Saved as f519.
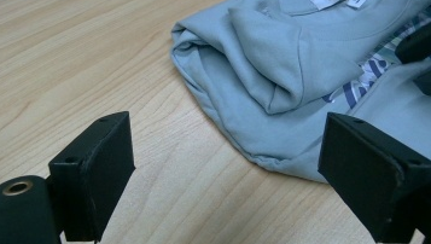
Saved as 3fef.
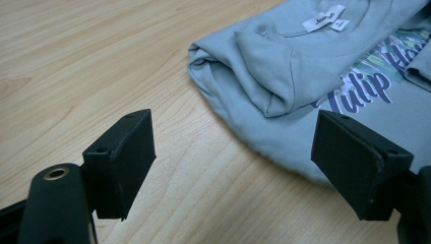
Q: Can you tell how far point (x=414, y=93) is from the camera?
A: 195 millimetres
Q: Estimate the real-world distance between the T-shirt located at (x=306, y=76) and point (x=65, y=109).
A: 211 millimetres
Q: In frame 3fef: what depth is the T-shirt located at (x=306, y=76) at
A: 184 millimetres
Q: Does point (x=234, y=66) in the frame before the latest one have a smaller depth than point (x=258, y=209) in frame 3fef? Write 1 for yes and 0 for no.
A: 0
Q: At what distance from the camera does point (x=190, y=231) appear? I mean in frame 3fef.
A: 141 millimetres
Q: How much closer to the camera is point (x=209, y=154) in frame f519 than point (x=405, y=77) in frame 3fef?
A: 41 millimetres
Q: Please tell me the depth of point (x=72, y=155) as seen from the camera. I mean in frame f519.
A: 65 millimetres
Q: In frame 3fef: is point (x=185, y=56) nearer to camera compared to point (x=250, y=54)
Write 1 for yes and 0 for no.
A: 0
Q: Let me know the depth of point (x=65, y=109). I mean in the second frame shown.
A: 194 millimetres
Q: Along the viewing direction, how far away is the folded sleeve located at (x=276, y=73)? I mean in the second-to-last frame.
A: 168 millimetres
